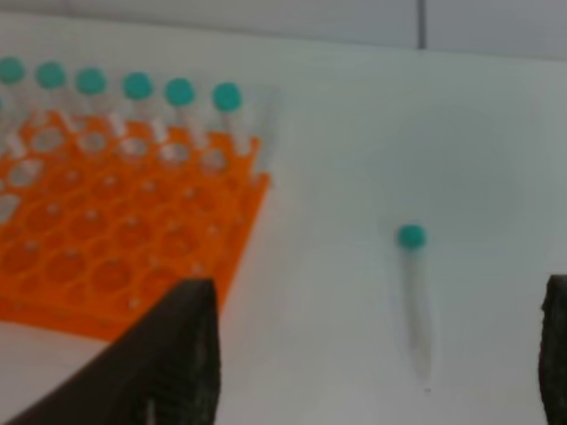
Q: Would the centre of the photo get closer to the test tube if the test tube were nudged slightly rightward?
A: no
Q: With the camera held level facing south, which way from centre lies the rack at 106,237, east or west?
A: east
